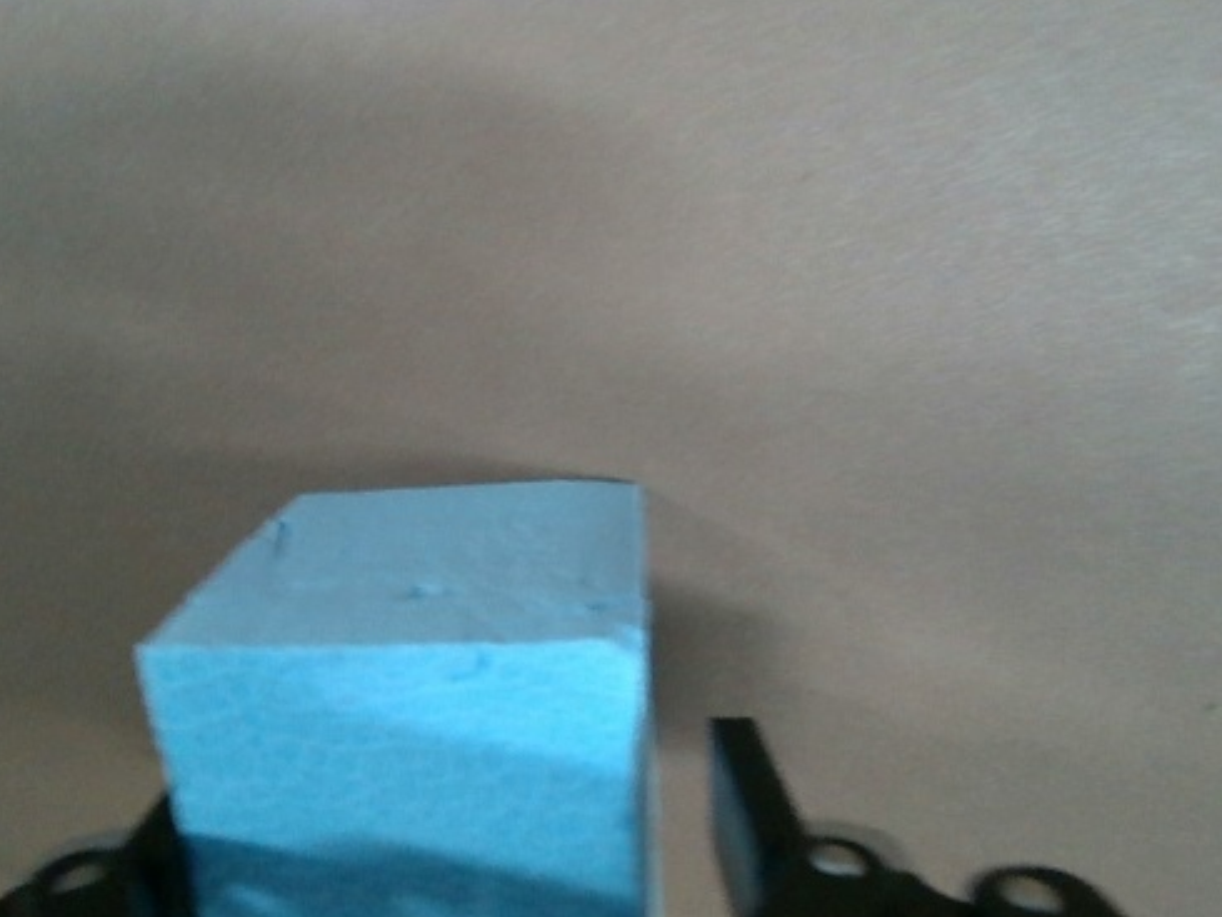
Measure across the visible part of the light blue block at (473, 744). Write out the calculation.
Physical size ≈ 5.9 cm
Edges: (160, 753), (647, 740)
Apparent size = sqrt((647 - 160)^2 + (753 - 740)^2) = 487 px
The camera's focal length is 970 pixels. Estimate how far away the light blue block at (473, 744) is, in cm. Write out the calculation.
Depth = focal length * physical size / apparent size = 970 * 5.9 / 487 = 11.8 cm
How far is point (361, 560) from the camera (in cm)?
13.5
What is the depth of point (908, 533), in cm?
17.7
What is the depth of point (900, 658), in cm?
18.3
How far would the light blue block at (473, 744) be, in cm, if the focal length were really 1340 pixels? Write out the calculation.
Depth = focal length * physical size / apparent size = 1340 * 5.9 / 487 = 16.2 cm
